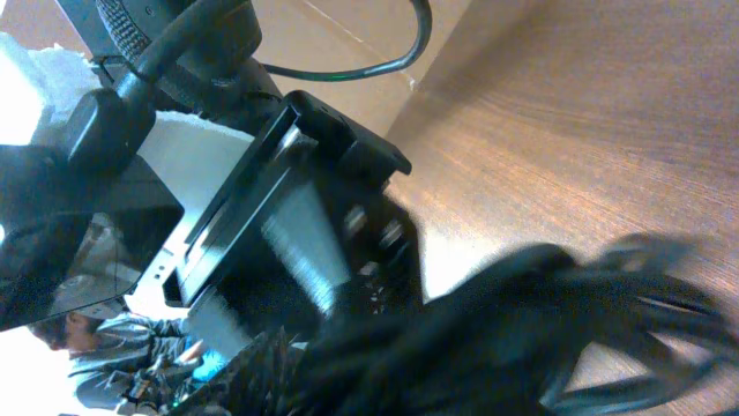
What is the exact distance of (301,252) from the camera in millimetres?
110

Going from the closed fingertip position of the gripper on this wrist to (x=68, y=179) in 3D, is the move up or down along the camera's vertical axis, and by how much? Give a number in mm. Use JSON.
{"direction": "up", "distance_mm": 41}

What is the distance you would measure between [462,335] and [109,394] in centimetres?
165.4

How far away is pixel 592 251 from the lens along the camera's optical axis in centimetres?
36.7

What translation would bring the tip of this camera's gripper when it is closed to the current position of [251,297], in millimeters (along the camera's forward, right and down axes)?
(42, -42, -2)

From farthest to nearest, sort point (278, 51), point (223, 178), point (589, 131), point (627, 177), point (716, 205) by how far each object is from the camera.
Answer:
point (278, 51) → point (589, 131) → point (627, 177) → point (716, 205) → point (223, 178)

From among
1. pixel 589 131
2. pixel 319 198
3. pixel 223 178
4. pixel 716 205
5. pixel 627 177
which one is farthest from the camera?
pixel 589 131

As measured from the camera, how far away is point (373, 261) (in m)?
0.132

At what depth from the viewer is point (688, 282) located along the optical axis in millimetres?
292

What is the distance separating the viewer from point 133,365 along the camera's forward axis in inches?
54.90

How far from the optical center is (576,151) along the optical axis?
43.8 cm

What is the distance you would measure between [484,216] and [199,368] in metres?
1.372

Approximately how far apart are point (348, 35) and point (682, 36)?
61.8cm

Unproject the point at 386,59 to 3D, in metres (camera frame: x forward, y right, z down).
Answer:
(0.874, 0.047, -0.345)

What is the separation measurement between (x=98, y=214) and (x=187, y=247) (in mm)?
59

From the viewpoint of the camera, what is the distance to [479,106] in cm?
65.4

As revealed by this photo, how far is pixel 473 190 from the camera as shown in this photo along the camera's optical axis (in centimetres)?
56.5

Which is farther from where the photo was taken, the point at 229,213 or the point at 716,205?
the point at 716,205

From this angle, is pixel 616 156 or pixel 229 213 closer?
pixel 229 213

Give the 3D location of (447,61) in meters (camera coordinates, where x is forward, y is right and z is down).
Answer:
(0.848, 0.184, -0.330)

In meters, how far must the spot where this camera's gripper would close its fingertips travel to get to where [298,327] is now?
0.054

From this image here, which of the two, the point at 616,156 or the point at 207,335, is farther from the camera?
the point at 616,156

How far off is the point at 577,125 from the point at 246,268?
45.7 cm

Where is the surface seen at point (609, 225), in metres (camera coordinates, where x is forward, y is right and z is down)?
(0.365, 0.238, 0.018)

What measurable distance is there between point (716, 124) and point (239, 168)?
405 millimetres

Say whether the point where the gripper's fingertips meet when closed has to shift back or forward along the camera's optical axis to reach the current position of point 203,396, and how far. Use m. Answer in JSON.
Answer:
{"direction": "back", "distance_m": 0.036}

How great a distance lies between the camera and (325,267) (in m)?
0.106
